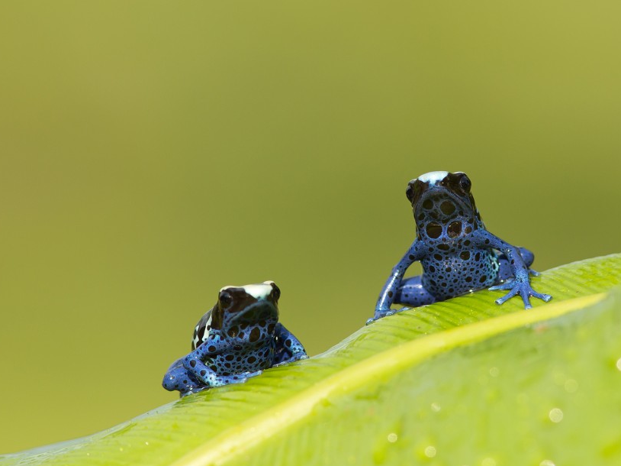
### Tell me how far into the scene the blue poison dart frog at (x=454, y=250) sits, measured from the camera. Give it in meters.
0.196 metres

